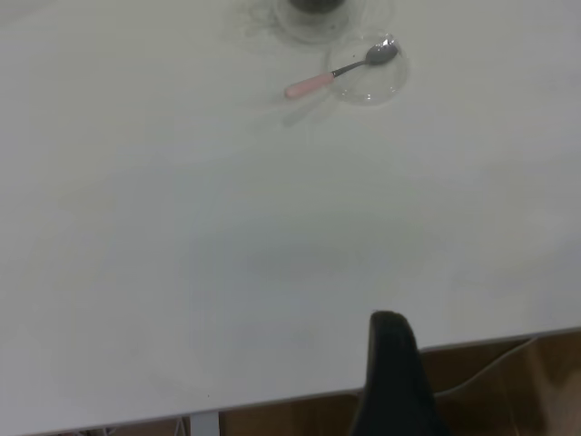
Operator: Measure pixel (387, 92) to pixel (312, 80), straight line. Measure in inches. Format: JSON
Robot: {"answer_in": 3.1}
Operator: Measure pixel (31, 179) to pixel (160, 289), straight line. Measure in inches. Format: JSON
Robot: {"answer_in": 7.0}
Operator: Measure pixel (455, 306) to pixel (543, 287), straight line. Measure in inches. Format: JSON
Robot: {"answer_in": 3.1}
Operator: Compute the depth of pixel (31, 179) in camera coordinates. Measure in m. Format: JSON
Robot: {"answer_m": 0.547}
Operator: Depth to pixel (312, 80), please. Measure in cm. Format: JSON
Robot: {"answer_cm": 57.8}
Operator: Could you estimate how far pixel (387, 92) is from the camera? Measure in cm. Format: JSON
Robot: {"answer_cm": 57.5}
